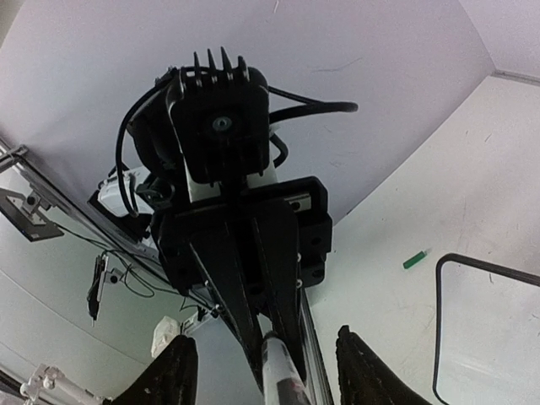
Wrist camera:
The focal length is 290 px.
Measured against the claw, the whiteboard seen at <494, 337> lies right.
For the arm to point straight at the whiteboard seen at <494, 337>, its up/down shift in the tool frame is 8.6 cm down.
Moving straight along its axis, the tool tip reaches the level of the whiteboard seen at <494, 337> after 4.0 cm.
